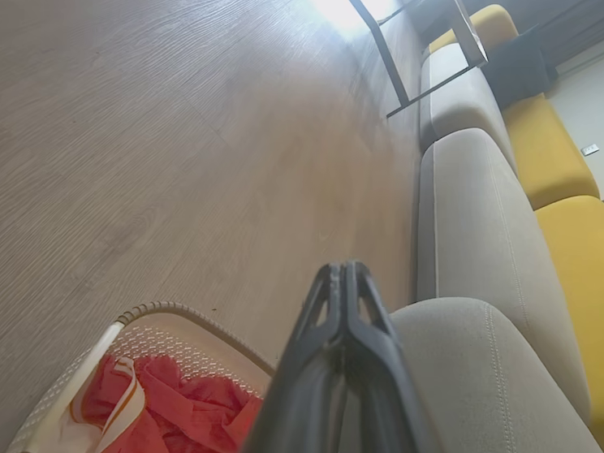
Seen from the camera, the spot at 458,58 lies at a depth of 219.0cm.
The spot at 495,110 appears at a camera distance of 200.1cm.
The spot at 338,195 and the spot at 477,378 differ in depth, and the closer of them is the spot at 477,378.
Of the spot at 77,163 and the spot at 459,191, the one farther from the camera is the spot at 459,191.
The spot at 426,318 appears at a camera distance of 69.0cm.
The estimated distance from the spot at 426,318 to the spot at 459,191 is 75.5cm.
